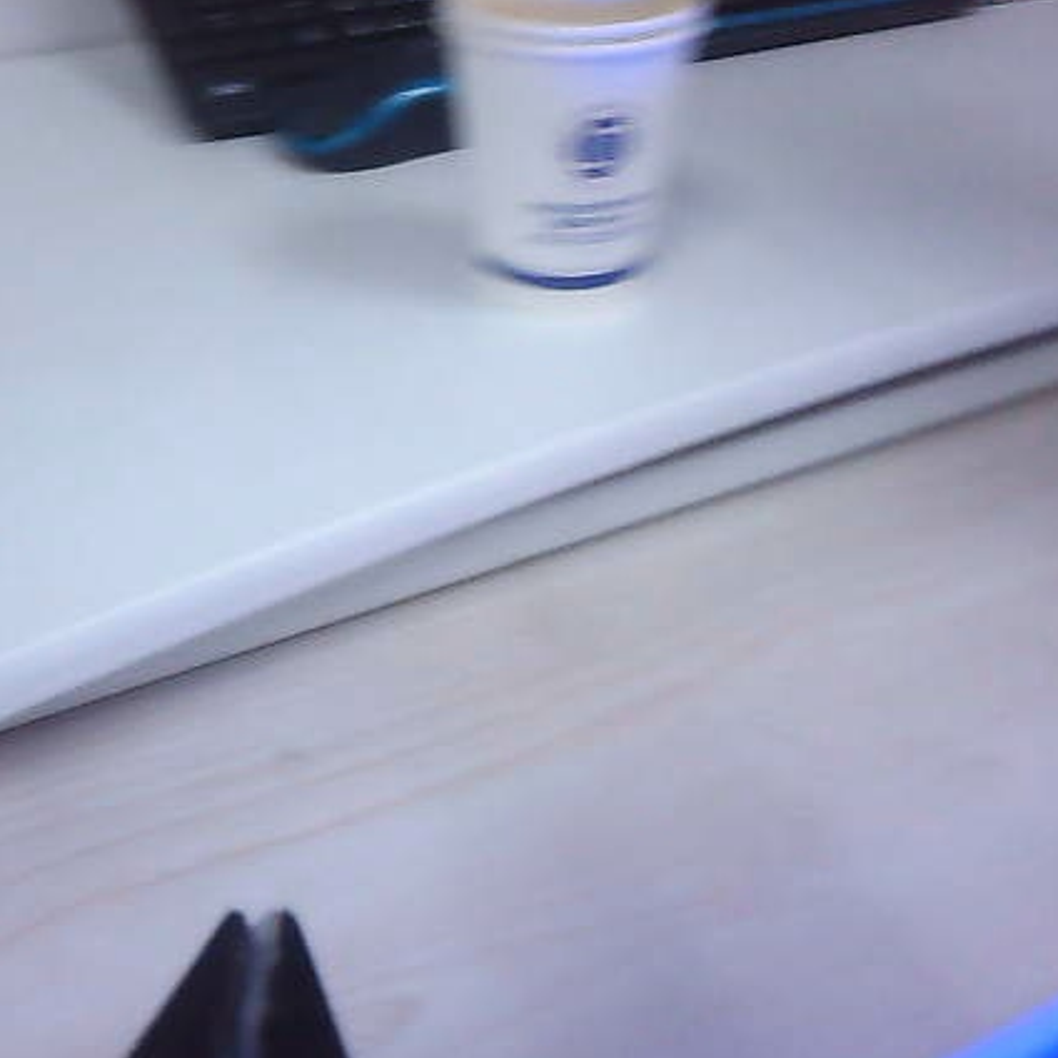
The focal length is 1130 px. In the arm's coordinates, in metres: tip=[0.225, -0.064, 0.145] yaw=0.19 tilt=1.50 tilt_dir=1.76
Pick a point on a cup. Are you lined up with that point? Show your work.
Cup: at (567, 56)
Where the gripper would land, going straight down: below the image
Offset right in the image ≈ 0.059 m
Offset up in the image ≈ 0.253 m
Image right, in the arm's axes = (cos(yaw), sin(yaw)) = (cos(0.19), sin(0.19)) = (0.982, 0.189)
Image up, in the arm's axes = (-sin(yaw), cos(yaw)) = (-0.189, 0.982)
Move = offset right · image right + offset up · image up = 0.059 · (0.982, 0.189) + 0.253 · (-0.189, 0.982) = (0.010, 0.260) m
Goal = tip + move = (0.225, -0.064) + (0.010, 0.260) = (0.235, 0.196) m
Distance to move = √(0.010² + 0.260²) = 0.260 m
Lined up (within 0.02 m)? 0.260 ≥ 0.02, so no
